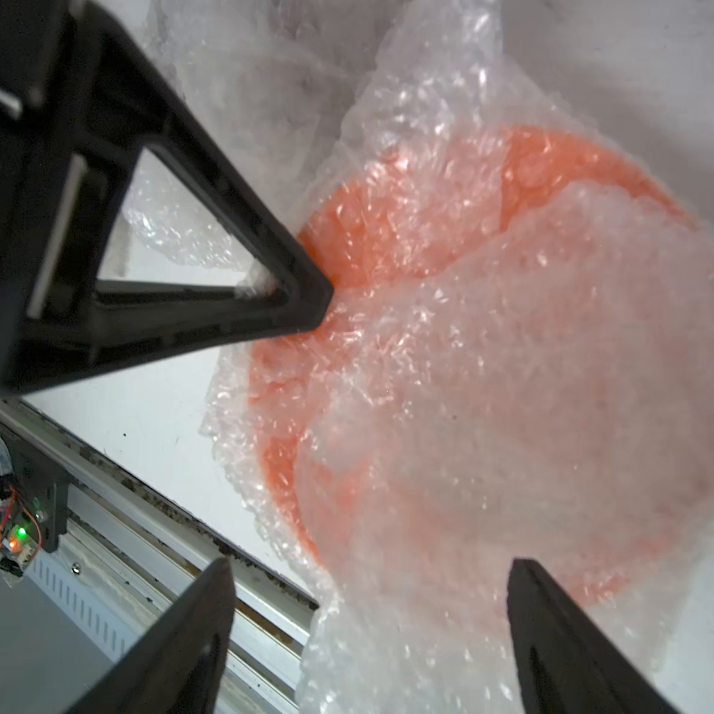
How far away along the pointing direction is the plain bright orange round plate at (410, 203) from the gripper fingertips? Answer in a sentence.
In the pointing direction, the distance still to close between the jaws and the plain bright orange round plate at (410, 203) is 6.0 centimetres.
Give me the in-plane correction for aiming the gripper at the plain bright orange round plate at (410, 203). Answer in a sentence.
Pointing the fingers straight at the plain bright orange round plate at (410, 203) calls for a shift of 1.2 centimetres to the right and 7.3 centimetres up.
